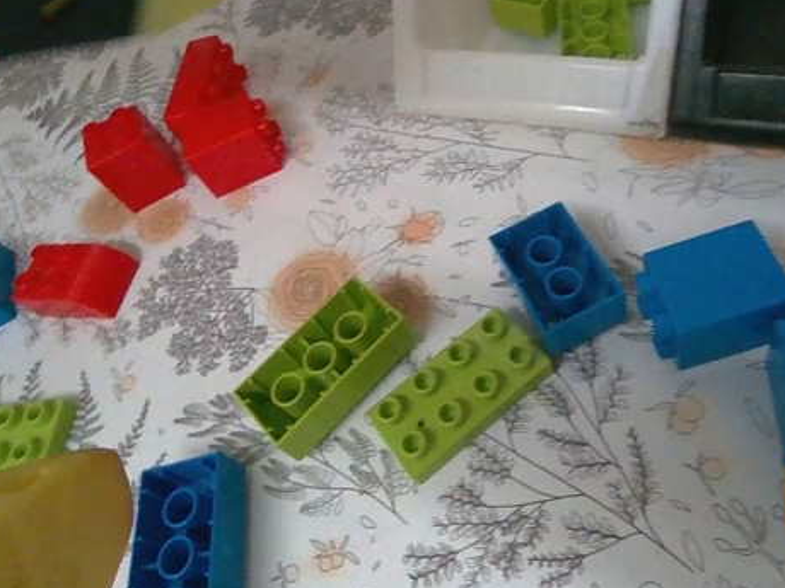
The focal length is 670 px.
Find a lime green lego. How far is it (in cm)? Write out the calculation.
Position in the image: (466, 387)
Edges: (392, 449), (528, 336)
Size in the image = √((528 - 392)² + (449 - 336)²) = 177 px
Actual size ≈ 6.3 cm
Distance = focal length × actual size / size in the image = 670 × 6.3 / 177 = 23.8 cm
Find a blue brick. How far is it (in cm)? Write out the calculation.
Position in the image: (572, 295)
Edges: (531, 216), (594, 336)
Size in the image = √((594 - 531)² + (336 - 216)²) = 136 px
Actual size ≈ 5.1 cm
Distance = focal length × actual size / size in the image = 670 × 5.1 / 136 = 25.1 cm
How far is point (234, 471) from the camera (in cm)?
24.1
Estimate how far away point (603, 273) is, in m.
0.237
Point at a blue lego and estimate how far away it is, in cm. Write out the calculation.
Position in the image: (715, 290)
Edges: (697, 238), (735, 353)
Size in the image = √((735 - 697)² + (353 - 238)²) = 121 px
Actual size ≈ 4.1 cm
Distance = focal length × actual size / size in the image = 670 × 4.1 / 121 = 22.7 cm
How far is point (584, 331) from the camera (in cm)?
24.0
